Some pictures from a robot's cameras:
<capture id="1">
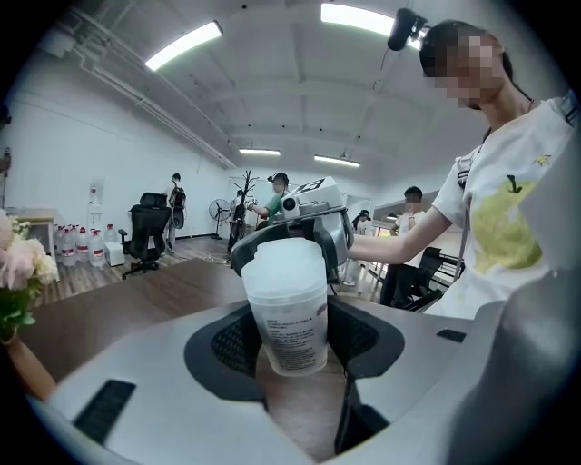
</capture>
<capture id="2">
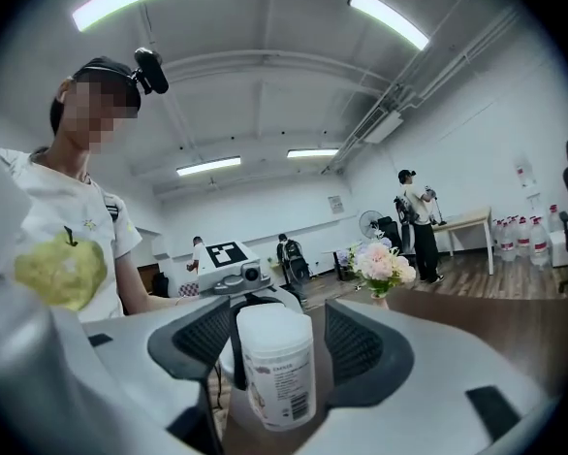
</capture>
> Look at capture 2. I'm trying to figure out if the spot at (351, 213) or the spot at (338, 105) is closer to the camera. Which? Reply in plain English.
The spot at (338, 105) is nearer the lens.
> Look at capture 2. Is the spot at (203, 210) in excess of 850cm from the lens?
No
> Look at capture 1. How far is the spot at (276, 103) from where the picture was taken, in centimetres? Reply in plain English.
I'd estimate 243cm.
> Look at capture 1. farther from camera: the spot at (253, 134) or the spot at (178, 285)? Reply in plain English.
The spot at (253, 134) is deeper.
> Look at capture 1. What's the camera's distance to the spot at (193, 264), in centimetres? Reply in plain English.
65cm from the camera.
